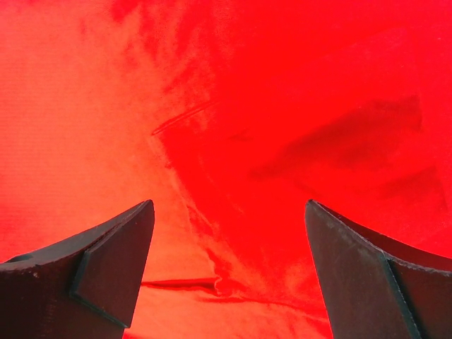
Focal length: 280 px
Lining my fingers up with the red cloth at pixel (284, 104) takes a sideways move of 3.2cm to the right.
